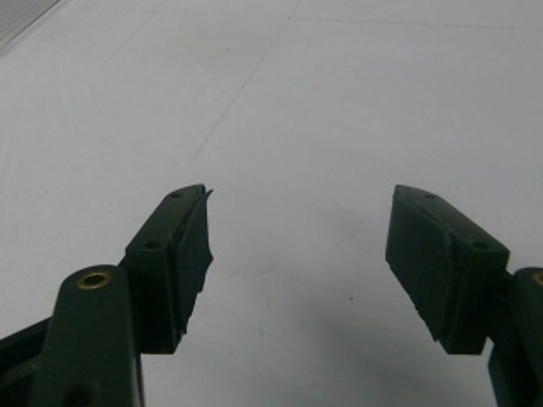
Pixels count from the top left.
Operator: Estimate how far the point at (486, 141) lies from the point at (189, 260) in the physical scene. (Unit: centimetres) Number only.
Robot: 14.5
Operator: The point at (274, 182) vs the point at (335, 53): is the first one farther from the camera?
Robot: No
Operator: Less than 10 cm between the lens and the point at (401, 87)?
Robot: No
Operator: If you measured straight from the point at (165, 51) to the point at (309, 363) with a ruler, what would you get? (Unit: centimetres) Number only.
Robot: 22.6
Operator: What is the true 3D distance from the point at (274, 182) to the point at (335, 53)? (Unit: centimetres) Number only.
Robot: 9.9
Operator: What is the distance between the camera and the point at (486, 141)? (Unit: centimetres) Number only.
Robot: 16.3
